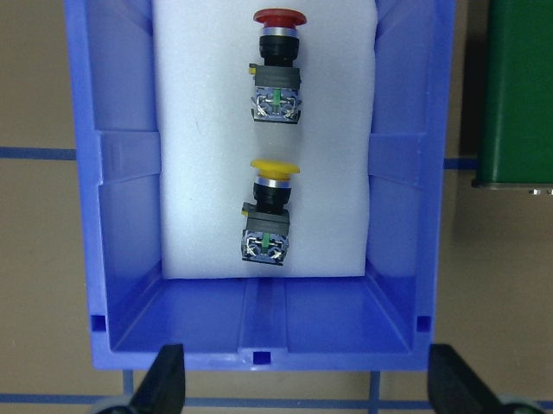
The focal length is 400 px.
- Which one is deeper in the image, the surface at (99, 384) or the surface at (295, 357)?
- The surface at (99, 384).
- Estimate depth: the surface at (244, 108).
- ~31.6 cm.
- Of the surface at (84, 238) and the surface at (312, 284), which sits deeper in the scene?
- The surface at (312, 284).
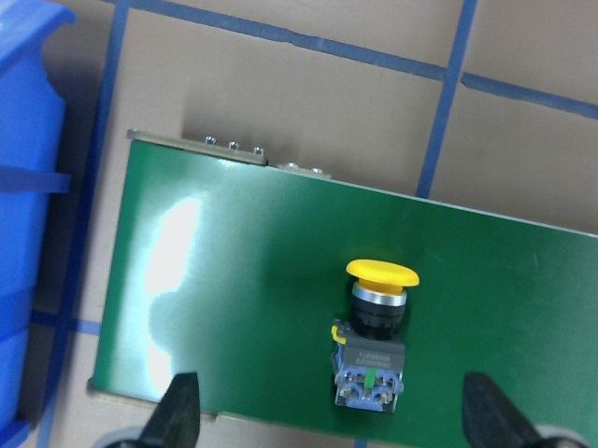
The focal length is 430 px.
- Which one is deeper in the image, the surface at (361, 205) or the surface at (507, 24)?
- The surface at (507, 24).
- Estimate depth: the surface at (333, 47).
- ~31.0 cm.
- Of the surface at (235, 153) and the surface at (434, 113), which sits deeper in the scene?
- The surface at (434, 113).
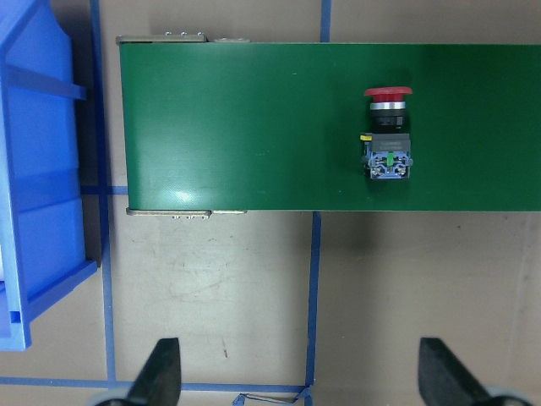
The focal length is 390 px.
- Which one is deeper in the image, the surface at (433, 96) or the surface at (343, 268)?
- The surface at (343, 268).
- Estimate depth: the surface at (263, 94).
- ~35.1 cm.
